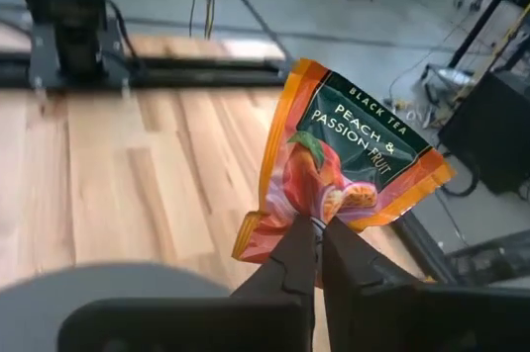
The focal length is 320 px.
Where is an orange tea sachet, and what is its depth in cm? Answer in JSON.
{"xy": [354, 167], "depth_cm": 10.4}
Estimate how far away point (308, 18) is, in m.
3.333
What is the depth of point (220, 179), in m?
0.435
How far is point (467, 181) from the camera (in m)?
2.039
